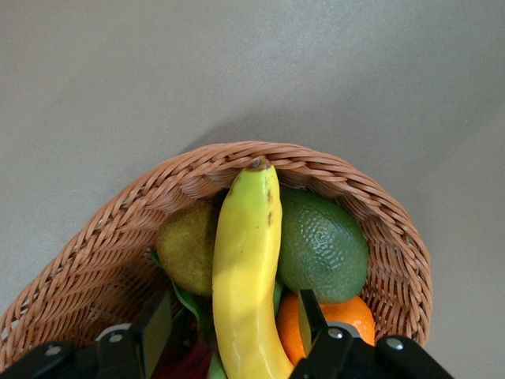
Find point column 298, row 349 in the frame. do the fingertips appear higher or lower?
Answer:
Higher
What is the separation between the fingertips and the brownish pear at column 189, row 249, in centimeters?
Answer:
4.9 centimeters
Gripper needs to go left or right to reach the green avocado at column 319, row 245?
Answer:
Right
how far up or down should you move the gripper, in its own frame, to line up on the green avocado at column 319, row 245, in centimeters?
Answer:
Up by 2.5 centimeters
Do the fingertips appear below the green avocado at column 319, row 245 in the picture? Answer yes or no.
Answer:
Yes
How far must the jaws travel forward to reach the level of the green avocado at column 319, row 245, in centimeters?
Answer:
2.0 centimeters
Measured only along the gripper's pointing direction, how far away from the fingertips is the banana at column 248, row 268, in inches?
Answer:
0.2 inches
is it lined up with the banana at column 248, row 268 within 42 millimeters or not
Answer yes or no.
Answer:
Yes
